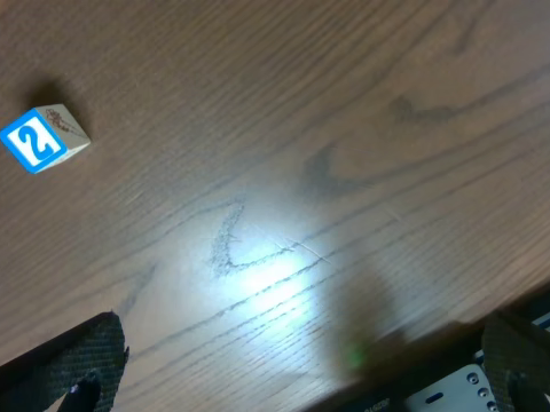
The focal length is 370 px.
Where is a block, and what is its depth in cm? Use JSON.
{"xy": [45, 136], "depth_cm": 21.7}
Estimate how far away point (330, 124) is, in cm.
25.2
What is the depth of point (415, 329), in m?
0.31
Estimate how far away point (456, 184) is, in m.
0.27
